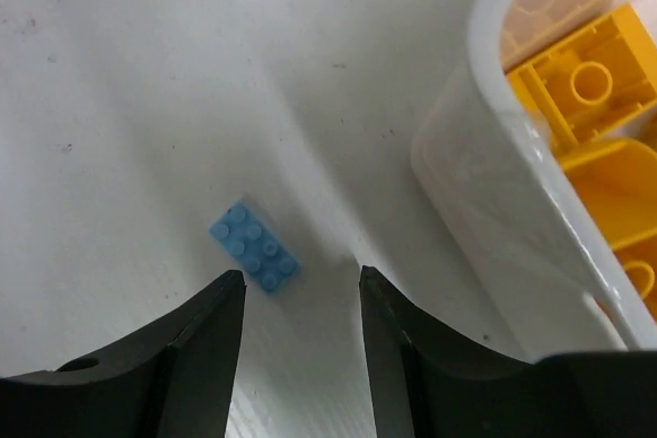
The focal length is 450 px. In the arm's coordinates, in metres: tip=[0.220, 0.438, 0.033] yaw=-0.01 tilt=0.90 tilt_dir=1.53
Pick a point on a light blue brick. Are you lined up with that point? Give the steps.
Light blue brick: at (255, 245)
Where the gripper would land, going straight down: (301, 277)
Offset right in the picture ~ -0.015 m
Offset up in the picture ~ 0.012 m
Picture right, in the arm's axes = (cos(yaw), sin(yaw)) = (cos(-0.01), sin(-0.01)) = (1.000, -0.010)
Picture up, in the arm's axes = (-sin(yaw), cos(yaw)) = (0.010, 1.000)
Move = offset right * picture right + offset up * picture up = -0.015 * (1.000, -0.010) + 0.012 * (0.010, 1.000) = (-0.015, 0.012) m
Goal = tip + move = (0.220, 0.438) + (-0.015, 0.012) = (0.205, 0.450) m
Distance to move = sqrt((-0.015)**2 + 0.012**2) = 0.019 m
Lined up (within 0.02 m)? 0.019 < 0.02, so yes
